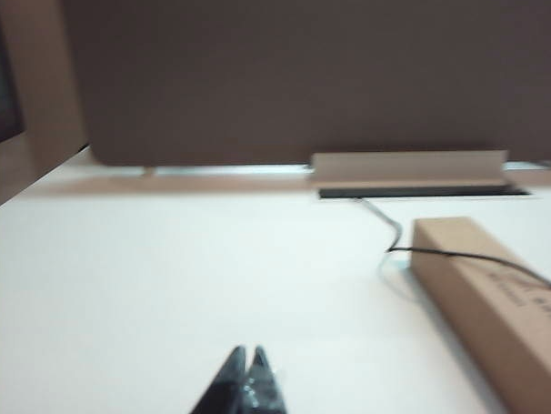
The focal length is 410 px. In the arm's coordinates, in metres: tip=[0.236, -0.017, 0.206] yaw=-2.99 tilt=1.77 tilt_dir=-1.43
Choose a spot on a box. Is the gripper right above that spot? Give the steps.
Box: at (499, 314)
Where the gripper would land: below the image
Gap right in the image ≈ 0.166 m
Gap up in the image ≈ 0.193 m
Image right, in the arm's axes = (cos(yaw), sin(yaw)) = (cos(-2.99), sin(-2.99)) = (-0.989, -0.151)
Image up, in the arm's axes = (-sin(yaw), cos(yaw)) = (0.151, -0.989)
Move = gap right × image right + gap up × image up = 0.166 × (-0.989, -0.151) + 0.193 × (0.151, -0.989) = (-0.135, -0.216) m
Target = tip + move = (0.236, -0.017) + (-0.135, -0.216) = (0.101, -0.233) m
Length of the move = √((-0.135)² + (-0.216)²) = 0.255 m
Lined up (within 0.02 m)? 0.255 ≥ 0.02, so no
